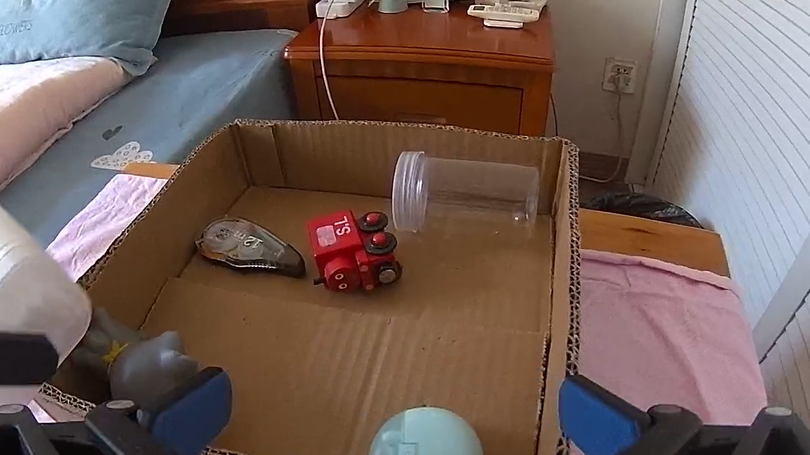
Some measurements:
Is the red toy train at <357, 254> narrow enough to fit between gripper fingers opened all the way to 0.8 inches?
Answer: No.
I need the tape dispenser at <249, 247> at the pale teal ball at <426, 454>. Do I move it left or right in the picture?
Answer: right
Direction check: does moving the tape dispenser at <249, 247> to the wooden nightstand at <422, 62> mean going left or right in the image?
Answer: right
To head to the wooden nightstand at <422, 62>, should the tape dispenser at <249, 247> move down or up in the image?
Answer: up
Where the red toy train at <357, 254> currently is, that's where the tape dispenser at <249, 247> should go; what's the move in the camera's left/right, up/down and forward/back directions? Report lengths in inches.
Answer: 2.9 to the right, 0.2 down, 1.3 back
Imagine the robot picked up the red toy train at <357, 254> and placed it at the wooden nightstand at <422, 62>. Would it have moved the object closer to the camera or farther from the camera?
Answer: farther
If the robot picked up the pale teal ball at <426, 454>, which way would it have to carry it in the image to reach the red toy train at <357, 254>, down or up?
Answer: up
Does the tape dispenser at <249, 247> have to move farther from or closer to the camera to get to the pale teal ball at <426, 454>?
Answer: closer
